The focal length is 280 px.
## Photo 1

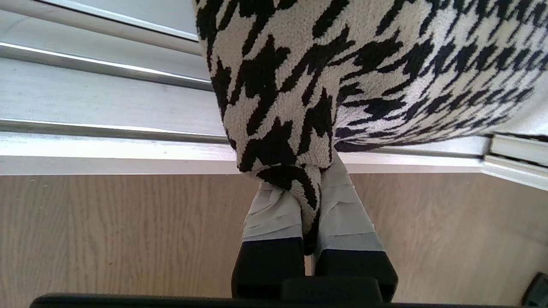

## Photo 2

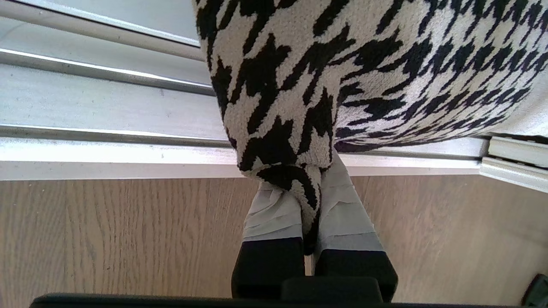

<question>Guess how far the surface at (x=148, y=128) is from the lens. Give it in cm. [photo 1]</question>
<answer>Somewhere near 21.6 centimetres.</answer>
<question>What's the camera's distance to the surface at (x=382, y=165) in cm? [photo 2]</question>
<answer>That's 36.0 centimetres.</answer>
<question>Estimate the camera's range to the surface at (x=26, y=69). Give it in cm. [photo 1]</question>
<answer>Roughly 17.0 centimetres from the viewpoint.</answer>
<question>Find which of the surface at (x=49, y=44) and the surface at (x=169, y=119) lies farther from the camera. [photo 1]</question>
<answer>Probably the surface at (x=169, y=119).</answer>
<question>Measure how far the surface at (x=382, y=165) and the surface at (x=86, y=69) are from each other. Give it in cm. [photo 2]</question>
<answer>Approximately 32.5 centimetres.</answer>
